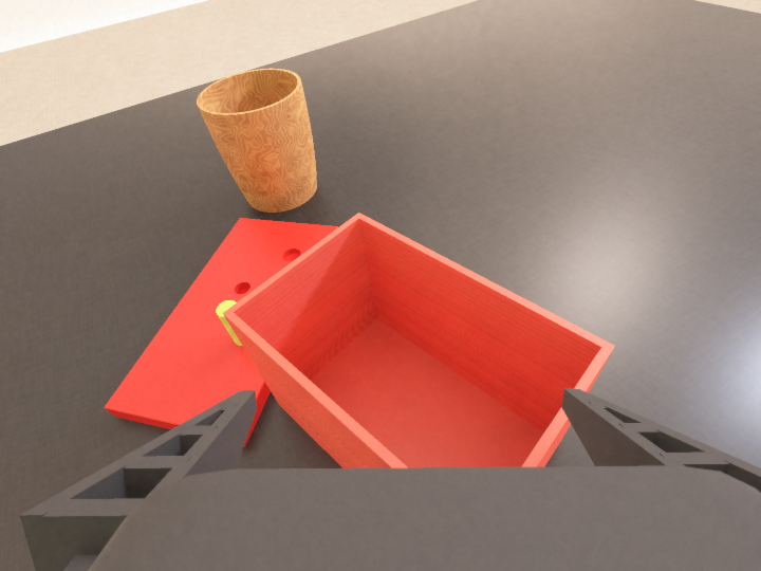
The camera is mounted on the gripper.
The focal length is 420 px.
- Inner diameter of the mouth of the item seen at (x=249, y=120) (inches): 2.8 inches
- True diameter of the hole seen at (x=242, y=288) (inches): 0.4 inches
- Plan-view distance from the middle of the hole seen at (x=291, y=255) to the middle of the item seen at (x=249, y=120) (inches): 3.9 inches
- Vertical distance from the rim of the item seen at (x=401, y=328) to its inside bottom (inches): 3.1 inches
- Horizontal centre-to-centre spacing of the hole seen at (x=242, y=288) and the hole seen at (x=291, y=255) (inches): 1.6 inches
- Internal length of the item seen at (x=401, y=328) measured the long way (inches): 4.6 inches
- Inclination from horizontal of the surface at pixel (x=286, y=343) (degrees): 90°
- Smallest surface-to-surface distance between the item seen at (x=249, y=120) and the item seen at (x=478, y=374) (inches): 5.2 inches
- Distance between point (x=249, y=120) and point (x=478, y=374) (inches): 8.7 inches
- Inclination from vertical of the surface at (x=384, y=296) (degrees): 0°
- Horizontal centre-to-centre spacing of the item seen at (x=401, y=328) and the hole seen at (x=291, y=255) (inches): 5.7 inches
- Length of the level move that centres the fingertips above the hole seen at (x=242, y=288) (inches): 6.7 inches
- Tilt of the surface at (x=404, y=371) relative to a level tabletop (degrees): 0°
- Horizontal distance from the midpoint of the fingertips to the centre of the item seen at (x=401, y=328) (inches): 1.4 inches
